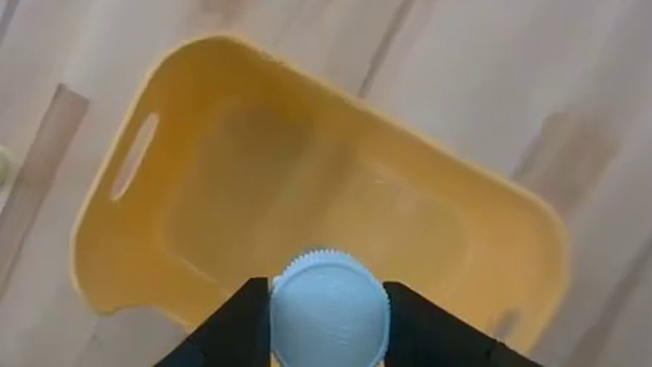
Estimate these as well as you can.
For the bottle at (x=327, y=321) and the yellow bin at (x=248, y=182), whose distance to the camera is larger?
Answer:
the yellow bin
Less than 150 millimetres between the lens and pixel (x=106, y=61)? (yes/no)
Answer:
no
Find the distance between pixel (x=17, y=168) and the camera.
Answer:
about 282 millimetres
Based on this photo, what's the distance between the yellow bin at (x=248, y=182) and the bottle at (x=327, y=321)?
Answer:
about 198 millimetres
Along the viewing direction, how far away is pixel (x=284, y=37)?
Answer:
about 282 millimetres
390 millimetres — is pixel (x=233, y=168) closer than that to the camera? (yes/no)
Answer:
yes
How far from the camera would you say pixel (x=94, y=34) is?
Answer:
about 279 millimetres
